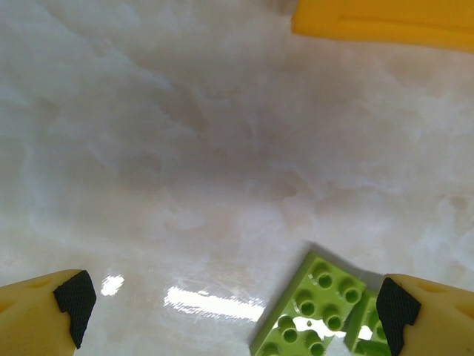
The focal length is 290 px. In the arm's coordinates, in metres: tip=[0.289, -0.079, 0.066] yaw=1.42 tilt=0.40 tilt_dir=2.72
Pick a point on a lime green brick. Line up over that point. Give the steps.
Lime green brick: pixel (321, 294)
Where the gripper would land: (222, 239)
Gap right in the image ≈ 0.049 m
Gap up in the image ≈ -0.026 m
Image right, in the arm's axes = (cos(yaw), sin(yaw)) = (cos(1.42), sin(1.42)) = (0.150, 0.989)
Image up, in the arm's axes = (-sin(yaw), cos(yaw)) = (-0.989, 0.150)
Move = gap right · image right + gap up · image up = 0.049 · (0.150, 0.989) + (-0.026) · (-0.989, 0.150) = (0.033, 0.045) m
Target = tip + move = (0.289, -0.079) + (0.033, 0.045) = (0.322, -0.034) m
Length of the move = √(0.033² + 0.045²) = 0.056 m
Already lined up (within 0.02 m)? 0.056 ≥ 0.02, so no
